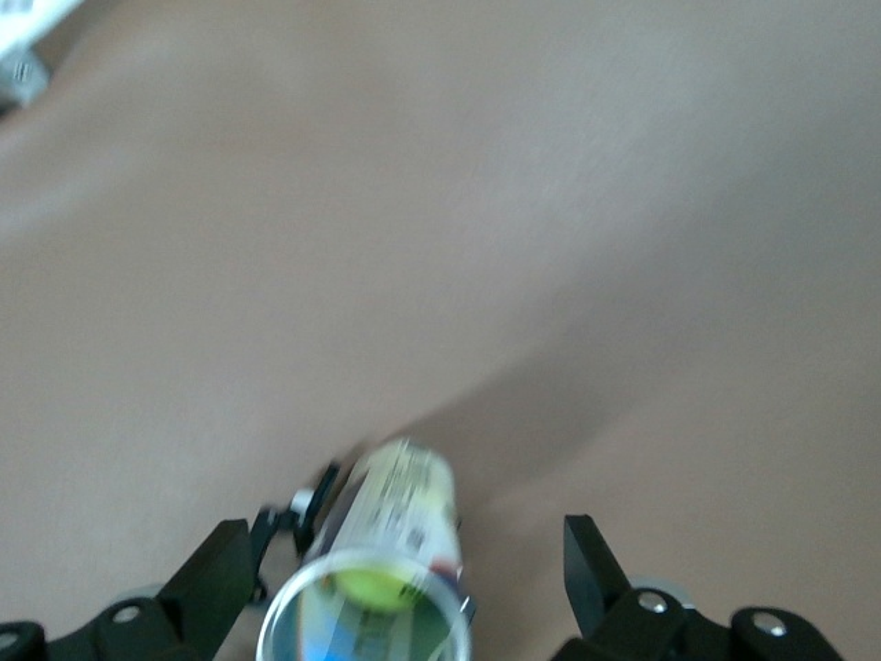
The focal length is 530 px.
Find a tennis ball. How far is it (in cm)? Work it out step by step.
Pixel: (377, 591)
Endpoints: (337, 585), (422, 597)
Size in the image = sqrt((422 - 337)^2 + (597 - 585)^2) = 86 px
True size: about 4.0 cm
Distance = focal length * true size / size in the image = 530 * 4.0 / 86 = 24.7 cm
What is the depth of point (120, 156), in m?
0.383
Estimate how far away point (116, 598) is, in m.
0.390
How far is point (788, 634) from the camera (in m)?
0.092
